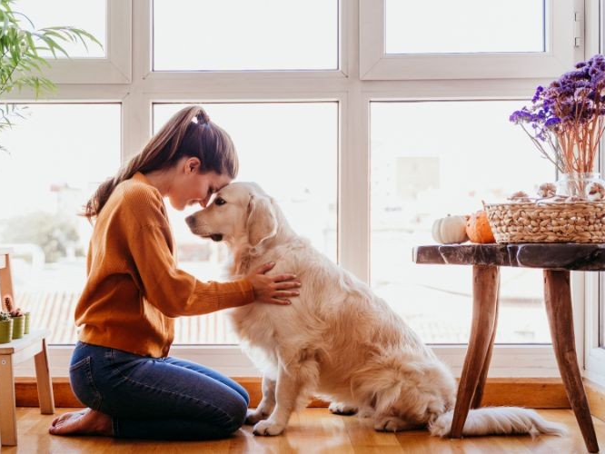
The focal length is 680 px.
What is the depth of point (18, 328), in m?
2.422
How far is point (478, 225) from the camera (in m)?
2.242
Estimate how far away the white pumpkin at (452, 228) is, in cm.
236.5
